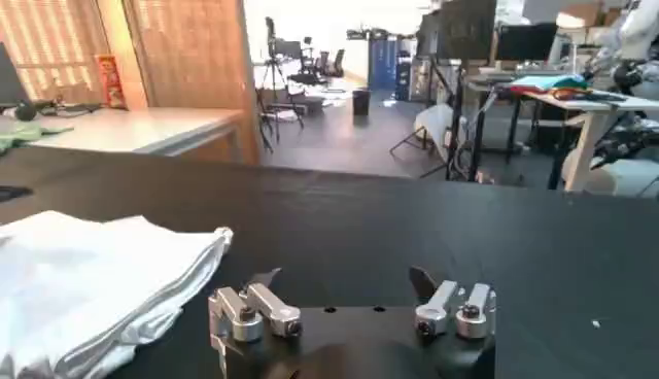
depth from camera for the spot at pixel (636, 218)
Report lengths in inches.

18.4 inches.

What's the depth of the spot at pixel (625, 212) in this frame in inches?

19.0 inches.

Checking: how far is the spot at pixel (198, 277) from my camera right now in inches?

13.6 inches.

